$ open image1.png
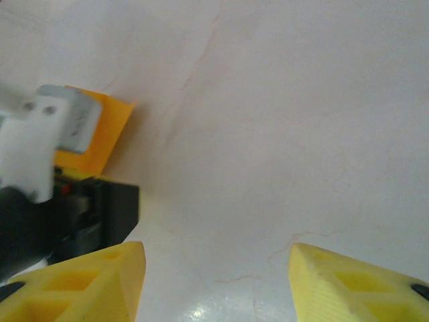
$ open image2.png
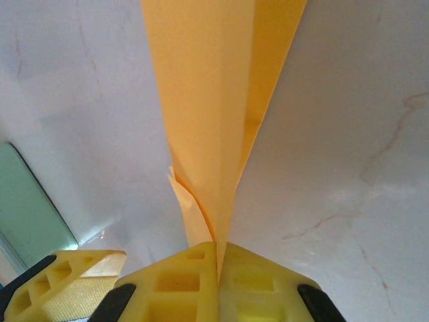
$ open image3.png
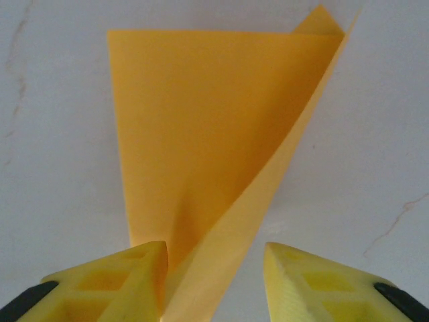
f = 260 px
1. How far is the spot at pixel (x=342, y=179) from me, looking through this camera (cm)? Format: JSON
{"result_cm": 11.1}
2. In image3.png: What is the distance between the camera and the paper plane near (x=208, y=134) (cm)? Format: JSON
{"result_cm": 10.2}
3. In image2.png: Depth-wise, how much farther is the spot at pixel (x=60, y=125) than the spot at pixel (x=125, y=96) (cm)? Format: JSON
{"result_cm": 9.0}
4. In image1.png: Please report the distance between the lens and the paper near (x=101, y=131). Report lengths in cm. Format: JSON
{"result_cm": 29.2}
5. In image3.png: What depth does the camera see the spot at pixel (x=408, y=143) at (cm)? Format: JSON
{"result_cm": 10.7}
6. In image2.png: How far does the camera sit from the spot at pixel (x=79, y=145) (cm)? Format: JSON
{"result_cm": 24.0}
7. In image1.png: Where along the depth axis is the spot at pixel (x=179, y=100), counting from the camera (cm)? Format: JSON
{"result_cm": 25.4}
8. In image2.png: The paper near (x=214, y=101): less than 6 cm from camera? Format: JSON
{"result": false}
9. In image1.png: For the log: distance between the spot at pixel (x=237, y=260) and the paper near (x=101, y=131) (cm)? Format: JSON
{"result_cm": 20.1}
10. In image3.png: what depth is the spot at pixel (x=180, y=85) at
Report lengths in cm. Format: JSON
{"result_cm": 9.8}
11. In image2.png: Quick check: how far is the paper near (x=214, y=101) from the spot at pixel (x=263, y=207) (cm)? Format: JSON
{"result_cm": 5.6}
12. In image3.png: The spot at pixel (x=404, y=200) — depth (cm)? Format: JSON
{"result_cm": 11.4}
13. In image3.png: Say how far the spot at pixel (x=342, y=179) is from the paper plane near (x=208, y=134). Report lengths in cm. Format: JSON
{"result_cm": 6.0}
